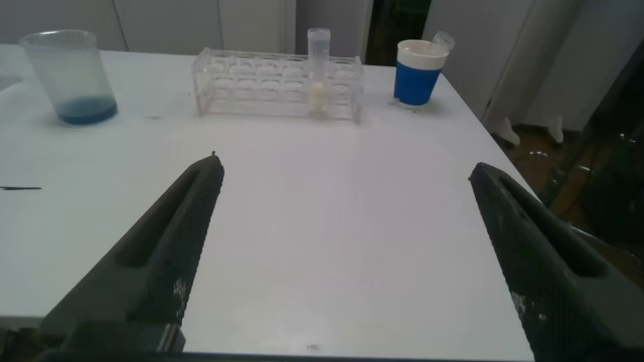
- the blue-and-white cup measured length: 0.10 meters
- the blue-and-white cup aperture needed: 0.06 meters
- the blue-and-white cup camera range: 0.52 meters
